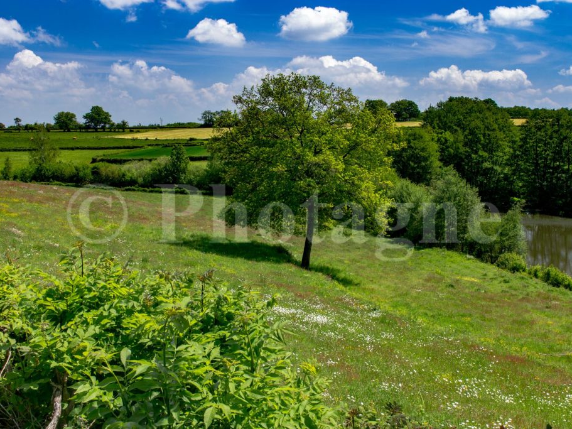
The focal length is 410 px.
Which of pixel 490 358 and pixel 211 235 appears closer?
pixel 490 358

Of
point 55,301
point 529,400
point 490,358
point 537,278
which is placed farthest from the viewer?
point 537,278

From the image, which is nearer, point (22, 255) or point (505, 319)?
point (22, 255)

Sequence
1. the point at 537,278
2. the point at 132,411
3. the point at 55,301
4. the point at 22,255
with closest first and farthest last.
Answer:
the point at 132,411 → the point at 55,301 → the point at 22,255 → the point at 537,278

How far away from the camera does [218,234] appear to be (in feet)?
126

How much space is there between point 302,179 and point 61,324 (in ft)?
85.3

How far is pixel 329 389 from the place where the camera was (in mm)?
9665

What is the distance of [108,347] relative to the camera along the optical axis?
415 centimetres

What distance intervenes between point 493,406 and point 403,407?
3.07 m

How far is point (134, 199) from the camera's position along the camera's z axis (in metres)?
54.9

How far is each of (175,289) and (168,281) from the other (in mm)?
217

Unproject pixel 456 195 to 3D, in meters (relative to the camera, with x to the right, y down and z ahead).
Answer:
(20.05, -2.23, 47.07)

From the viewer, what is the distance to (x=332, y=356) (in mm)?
12419

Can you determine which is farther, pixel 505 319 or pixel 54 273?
pixel 505 319

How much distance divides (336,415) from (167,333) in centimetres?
203

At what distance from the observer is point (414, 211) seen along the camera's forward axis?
166ft

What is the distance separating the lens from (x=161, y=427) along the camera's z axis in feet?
11.7

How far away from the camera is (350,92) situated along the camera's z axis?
32.0 meters

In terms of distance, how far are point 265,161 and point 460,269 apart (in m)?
21.9

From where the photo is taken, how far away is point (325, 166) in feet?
97.6

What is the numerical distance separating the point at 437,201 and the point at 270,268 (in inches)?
1147

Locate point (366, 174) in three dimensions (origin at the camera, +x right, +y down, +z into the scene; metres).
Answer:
(6.07, -3.04, 30.38)

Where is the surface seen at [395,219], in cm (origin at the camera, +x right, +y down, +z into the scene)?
(1517, 68, 5540)
